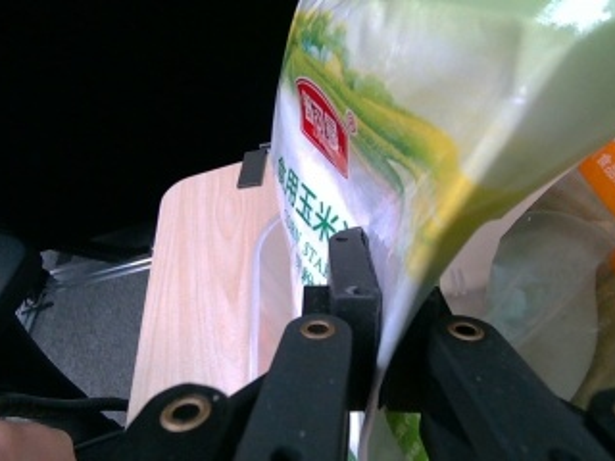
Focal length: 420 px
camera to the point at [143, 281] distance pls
About 1194 mm
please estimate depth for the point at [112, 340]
About 1090 mm
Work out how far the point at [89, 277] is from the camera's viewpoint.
About 1244 mm
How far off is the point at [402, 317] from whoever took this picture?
About 75 mm
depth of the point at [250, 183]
About 353 mm
